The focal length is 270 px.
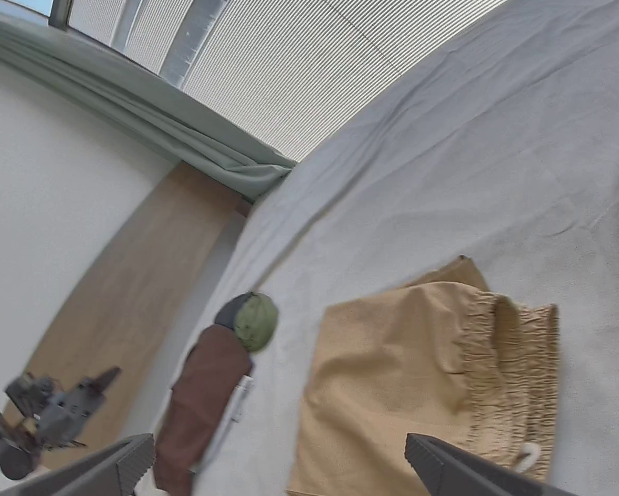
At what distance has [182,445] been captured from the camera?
403 millimetres

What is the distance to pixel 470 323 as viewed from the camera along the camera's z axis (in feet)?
0.601

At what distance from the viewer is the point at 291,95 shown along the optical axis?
1171 mm

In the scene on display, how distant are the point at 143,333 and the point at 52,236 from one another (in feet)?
1.817

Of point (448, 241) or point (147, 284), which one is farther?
point (147, 284)

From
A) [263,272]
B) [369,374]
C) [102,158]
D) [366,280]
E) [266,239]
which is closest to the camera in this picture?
[369,374]

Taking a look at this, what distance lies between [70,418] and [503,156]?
66.2 cm

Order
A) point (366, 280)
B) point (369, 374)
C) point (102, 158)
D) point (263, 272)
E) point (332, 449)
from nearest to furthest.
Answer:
1. point (332, 449)
2. point (369, 374)
3. point (366, 280)
4. point (263, 272)
5. point (102, 158)

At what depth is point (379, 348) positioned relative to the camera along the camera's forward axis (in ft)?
0.816

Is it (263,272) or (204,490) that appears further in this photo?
(263,272)

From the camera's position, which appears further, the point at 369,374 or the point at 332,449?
the point at 369,374

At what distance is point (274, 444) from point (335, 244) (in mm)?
367

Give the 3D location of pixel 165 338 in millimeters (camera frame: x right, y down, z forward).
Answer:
(-542, 328, 897)

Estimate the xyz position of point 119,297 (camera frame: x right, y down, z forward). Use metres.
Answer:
(-0.703, 0.162, 0.856)

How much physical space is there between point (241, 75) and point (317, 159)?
0.536 meters

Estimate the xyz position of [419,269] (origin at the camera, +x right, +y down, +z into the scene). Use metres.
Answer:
(0.136, 0.024, 0.327)

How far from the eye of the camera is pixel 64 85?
39.90 inches

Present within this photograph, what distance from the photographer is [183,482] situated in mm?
346

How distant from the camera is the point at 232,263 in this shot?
3.543 feet

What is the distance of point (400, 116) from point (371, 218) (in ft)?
1.270

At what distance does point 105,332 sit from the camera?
29.99 inches

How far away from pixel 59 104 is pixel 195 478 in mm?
1842

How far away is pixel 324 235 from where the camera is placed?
1.949ft
